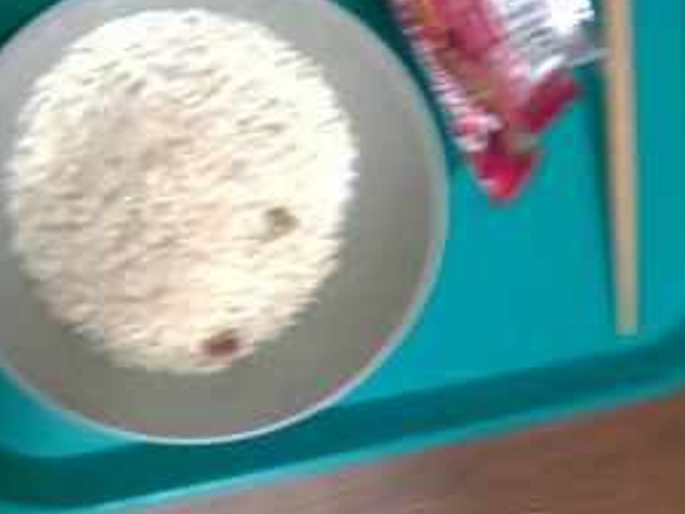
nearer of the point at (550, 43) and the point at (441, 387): The point at (550, 43).
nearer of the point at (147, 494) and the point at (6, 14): The point at (6, 14).
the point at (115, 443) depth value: 284 mm.
